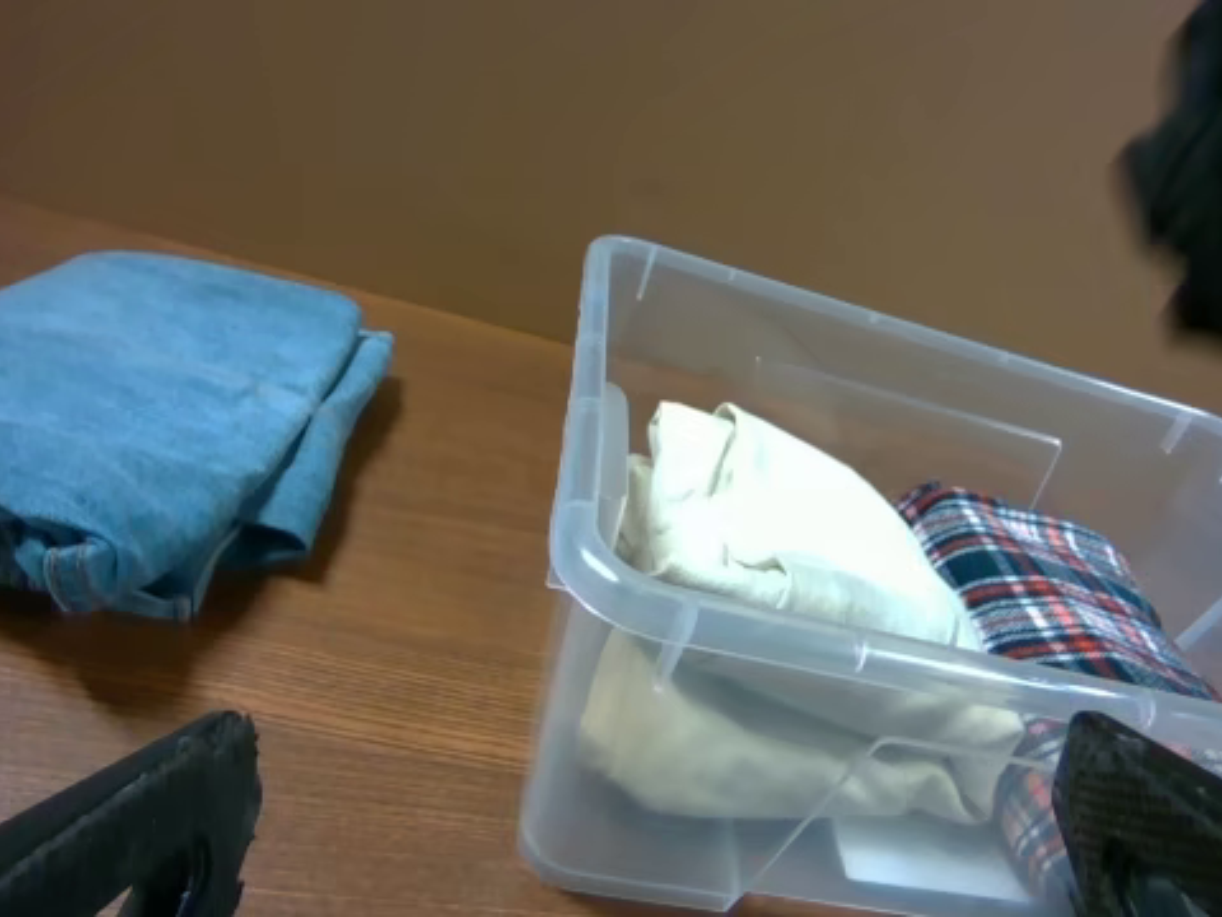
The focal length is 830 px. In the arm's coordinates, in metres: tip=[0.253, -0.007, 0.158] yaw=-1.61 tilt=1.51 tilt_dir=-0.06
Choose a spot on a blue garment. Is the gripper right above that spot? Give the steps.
Blue garment: at (98, 421)
Going straight down, the gripper lands: below the picture
Error right in the picture ≈ -0.183 m
Error up in the picture ≈ 0.208 m
Picture right, in the arm's axes = (cos(yaw), sin(yaw)) = (cos(-1.61), sin(-1.61)) = (-0.039, -0.999)
Picture up, in the arm's axes = (-sin(yaw), cos(yaw)) = (0.999, -0.039)
Move = error right × picture right + error up × picture up = -0.183 × (-0.039, -0.999) + 0.208 × (0.999, -0.039) = (0.215, 0.175) m
New position = tip + move = (0.253, -0.007) + (0.215, 0.175) = (0.468, 0.168) m
Length of the move = √(0.215² + 0.175²) = 0.277 m
Lined up (within 0.02 m)? 0.277 ≥ 0.02, so no
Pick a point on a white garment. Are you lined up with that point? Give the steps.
White garment: at (759, 526)
Going straight down, the gripper lands: below the picture
Error right in the picture ≈ 0.071 m
Error up in the picture ≈ 0.212 m
Picture right, in the arm's axes = (cos(yaw), sin(yaw)) = (cos(-1.61), sin(-1.61)) = (-0.039, -0.999)
Picture up, in the arm's axes = (-sin(yaw), cos(yaw)) = (0.999, -0.039)
Move = error right × picture right + error up × picture up = 0.071 × (-0.039, -0.999) + 0.212 × (0.999, -0.039) = (0.209, -0.079) m
New position = tip + move = (0.253, -0.007) + (0.209, -0.079) = (0.462, -0.086) m
Length of the move = √(0.209² + (-0.079)²) = 0.223 m
Lined up (within 0.02 m)? 0.223 ≥ 0.02, so no
